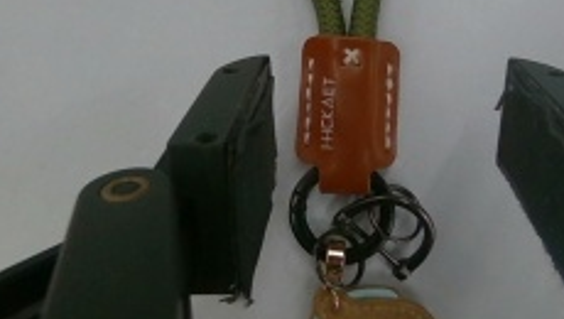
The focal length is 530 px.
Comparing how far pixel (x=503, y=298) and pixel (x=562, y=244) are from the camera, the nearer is pixel (x=562, y=244).
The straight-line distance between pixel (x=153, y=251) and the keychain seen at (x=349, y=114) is eight centimetres.
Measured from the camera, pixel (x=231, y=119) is eight centimetres away.
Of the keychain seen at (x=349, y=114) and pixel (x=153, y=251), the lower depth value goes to pixel (x=153, y=251).
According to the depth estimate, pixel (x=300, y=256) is fifteen centimetres from the camera.
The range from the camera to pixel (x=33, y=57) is fourteen centimetres.
